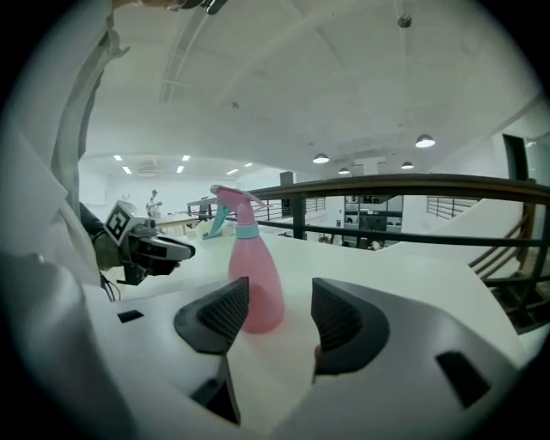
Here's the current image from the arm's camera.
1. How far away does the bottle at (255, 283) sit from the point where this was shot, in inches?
about 4.4 inches
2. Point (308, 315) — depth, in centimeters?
about 16.2 centimeters
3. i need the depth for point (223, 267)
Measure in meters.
about 0.329 meters
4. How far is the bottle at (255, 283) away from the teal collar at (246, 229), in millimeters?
about 51 millimeters
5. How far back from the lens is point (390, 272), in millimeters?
about 221 millimeters
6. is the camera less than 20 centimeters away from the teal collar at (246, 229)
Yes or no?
yes
